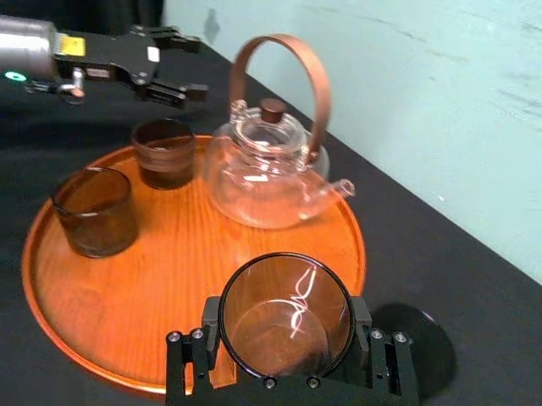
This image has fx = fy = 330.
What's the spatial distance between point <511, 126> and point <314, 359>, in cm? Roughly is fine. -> That's roughly 33 centimeters.
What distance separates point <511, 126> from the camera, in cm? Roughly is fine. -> It's about 35 centimeters away.
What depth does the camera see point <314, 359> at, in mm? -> Somewhere near 183 millimeters.
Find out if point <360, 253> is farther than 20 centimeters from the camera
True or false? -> true
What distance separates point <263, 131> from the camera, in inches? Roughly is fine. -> Roughly 14 inches from the viewpoint.
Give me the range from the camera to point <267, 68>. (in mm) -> That's 668 millimeters.
